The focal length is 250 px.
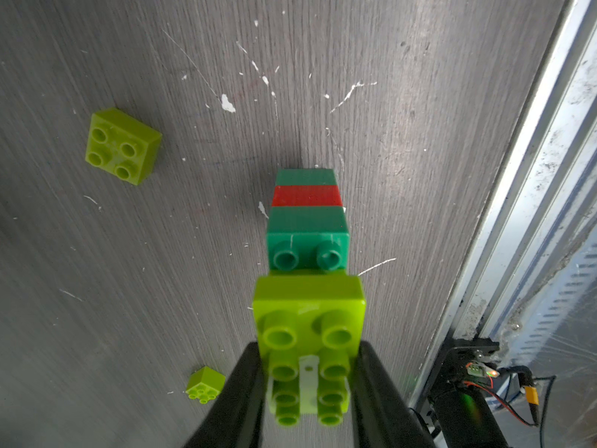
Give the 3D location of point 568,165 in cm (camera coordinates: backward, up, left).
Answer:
(-17.4, 4.0, -19.4)

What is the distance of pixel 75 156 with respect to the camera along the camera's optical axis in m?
0.17

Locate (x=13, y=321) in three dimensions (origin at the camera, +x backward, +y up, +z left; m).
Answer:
(-0.265, -0.093, 0.292)

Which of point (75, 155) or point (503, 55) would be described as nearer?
point (503, 55)

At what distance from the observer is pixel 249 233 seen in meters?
0.20

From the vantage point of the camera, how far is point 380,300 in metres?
0.25

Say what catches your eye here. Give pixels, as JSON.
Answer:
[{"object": "green block", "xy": [307, 225]}]

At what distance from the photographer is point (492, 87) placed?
0.488 feet

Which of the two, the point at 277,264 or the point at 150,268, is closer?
the point at 277,264

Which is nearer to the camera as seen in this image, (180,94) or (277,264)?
(277,264)

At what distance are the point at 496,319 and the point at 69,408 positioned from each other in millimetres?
561

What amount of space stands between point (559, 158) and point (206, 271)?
0.28m

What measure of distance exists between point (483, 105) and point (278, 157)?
135 millimetres

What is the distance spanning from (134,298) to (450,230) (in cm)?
29.3

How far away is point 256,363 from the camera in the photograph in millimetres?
87

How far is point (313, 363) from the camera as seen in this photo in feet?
0.27

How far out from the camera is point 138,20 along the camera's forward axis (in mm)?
132

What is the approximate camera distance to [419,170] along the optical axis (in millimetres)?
177
